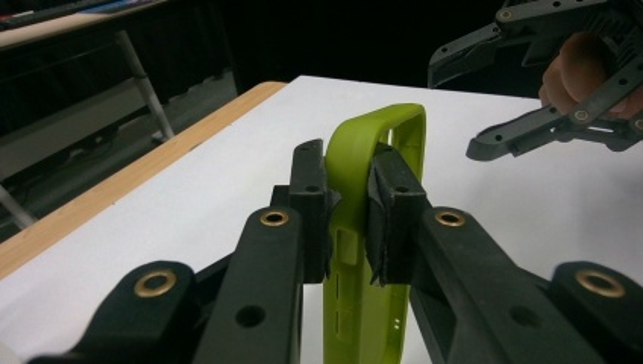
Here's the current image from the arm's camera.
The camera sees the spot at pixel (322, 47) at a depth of 139 cm.
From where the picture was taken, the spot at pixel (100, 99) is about 158 cm away.
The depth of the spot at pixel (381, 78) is 128 cm.
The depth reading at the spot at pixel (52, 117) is 145 cm.
